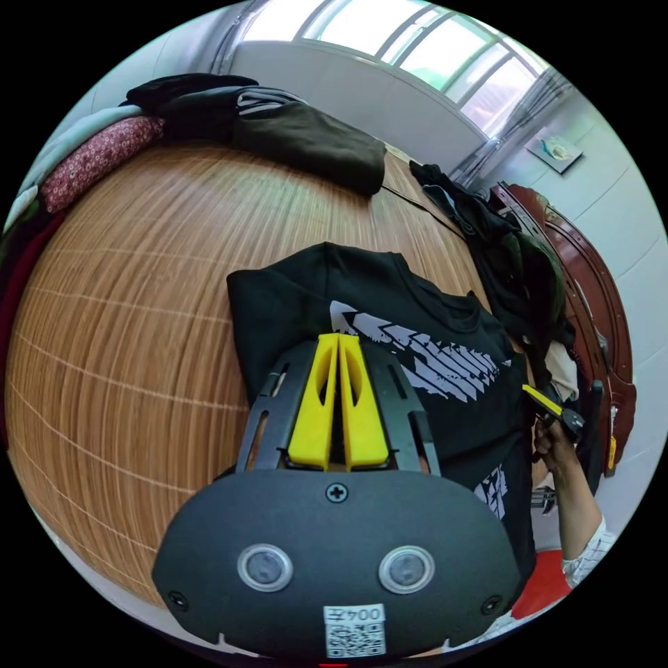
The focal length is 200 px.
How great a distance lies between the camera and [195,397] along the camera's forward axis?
0.428 feet

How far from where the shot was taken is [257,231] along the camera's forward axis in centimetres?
21.2

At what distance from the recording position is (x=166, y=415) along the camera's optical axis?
4.52 inches

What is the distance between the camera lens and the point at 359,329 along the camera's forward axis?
20.1cm

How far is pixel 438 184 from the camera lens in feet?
1.90

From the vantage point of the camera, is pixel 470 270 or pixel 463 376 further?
pixel 470 270

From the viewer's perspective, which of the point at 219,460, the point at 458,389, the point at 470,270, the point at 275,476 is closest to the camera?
the point at 275,476

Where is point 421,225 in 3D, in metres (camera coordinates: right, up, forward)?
(0.210, 0.286, 0.410)

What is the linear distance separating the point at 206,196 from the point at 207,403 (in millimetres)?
282

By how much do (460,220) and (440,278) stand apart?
408 mm

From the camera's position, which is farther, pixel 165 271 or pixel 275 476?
pixel 165 271

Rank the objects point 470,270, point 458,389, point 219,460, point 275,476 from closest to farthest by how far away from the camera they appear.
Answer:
point 275,476, point 219,460, point 458,389, point 470,270

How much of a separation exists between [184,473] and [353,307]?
8.64 inches

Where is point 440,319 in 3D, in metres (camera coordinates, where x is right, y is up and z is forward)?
(0.148, 0.031, 0.257)

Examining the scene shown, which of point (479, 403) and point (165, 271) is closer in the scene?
point (165, 271)

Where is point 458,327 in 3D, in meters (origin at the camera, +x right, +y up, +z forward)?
(0.191, 0.021, 0.272)

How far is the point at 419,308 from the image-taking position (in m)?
0.25

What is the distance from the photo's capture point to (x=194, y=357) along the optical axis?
0.14 meters

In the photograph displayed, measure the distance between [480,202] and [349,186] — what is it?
22.30 inches

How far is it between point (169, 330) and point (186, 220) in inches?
6.16

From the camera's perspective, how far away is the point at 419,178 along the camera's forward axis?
2.070 ft

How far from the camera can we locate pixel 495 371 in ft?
0.89

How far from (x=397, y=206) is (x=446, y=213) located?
0.986 ft
